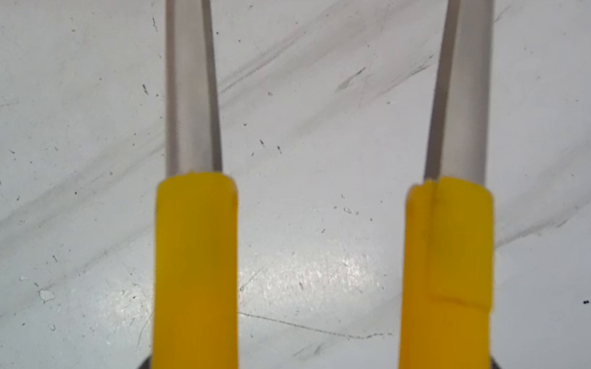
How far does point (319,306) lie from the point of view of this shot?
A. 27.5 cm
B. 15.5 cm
A
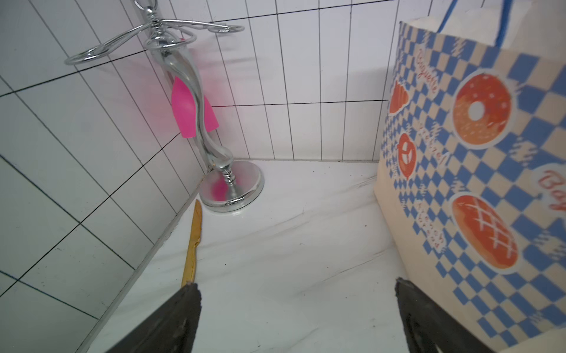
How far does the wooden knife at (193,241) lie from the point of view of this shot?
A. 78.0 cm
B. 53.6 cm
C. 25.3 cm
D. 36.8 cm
D
